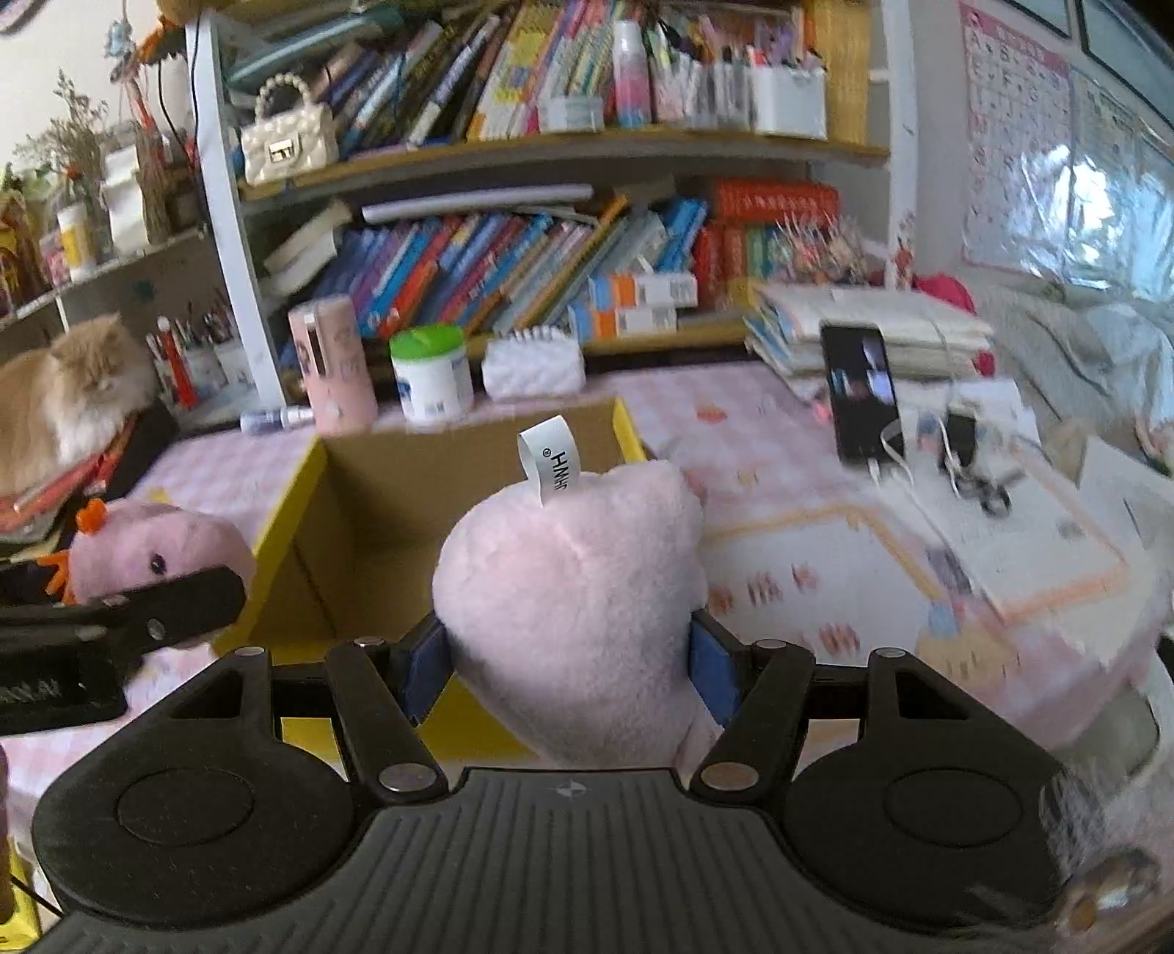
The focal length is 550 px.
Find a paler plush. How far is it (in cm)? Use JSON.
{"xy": [573, 624], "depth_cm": 11.0}
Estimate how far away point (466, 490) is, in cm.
43.1
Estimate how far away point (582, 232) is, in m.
0.709
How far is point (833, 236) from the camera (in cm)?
71.5
